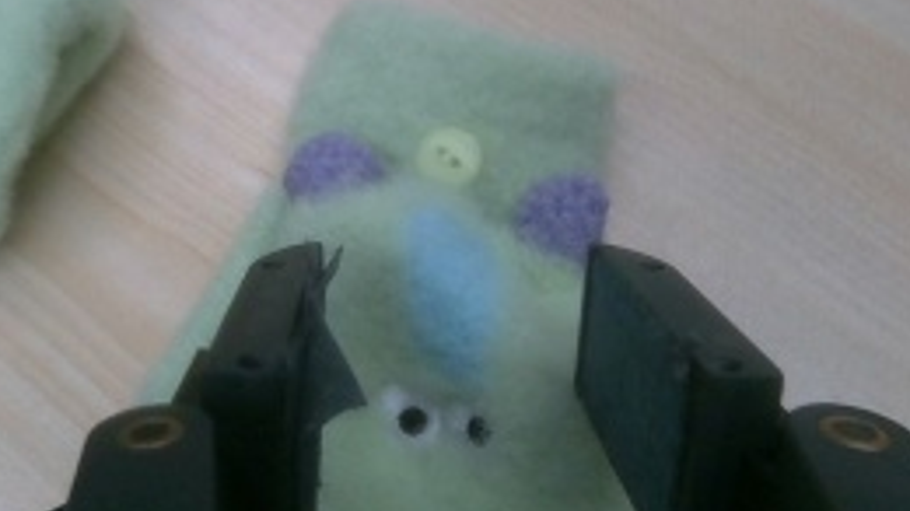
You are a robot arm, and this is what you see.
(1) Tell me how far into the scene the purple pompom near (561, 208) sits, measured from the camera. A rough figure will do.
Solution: About 13 cm from the camera.
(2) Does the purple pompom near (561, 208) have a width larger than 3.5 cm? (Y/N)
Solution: N
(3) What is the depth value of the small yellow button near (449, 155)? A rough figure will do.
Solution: About 14 cm.
